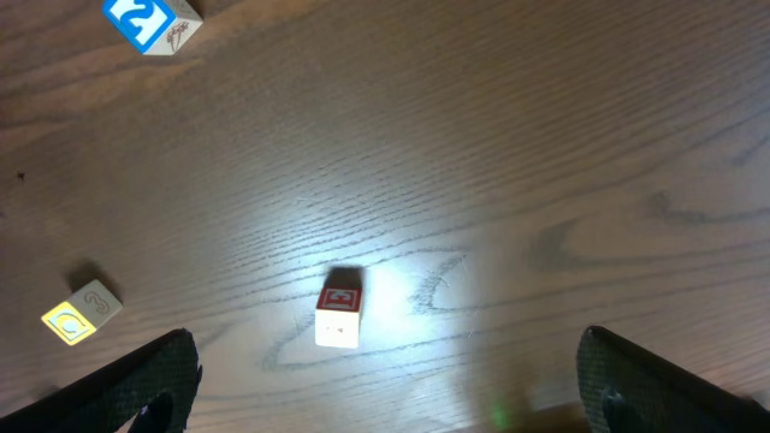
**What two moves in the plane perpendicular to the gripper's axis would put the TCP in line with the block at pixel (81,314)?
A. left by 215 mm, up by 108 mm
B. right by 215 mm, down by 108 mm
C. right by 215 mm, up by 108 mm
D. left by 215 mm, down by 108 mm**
D

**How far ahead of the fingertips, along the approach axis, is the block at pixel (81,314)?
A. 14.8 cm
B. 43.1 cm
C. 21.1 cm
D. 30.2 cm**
A

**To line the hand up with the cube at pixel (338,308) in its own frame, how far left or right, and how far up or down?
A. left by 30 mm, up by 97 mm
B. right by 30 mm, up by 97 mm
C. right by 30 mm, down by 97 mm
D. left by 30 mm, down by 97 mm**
D

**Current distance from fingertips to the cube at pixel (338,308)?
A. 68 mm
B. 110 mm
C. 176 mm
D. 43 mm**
C

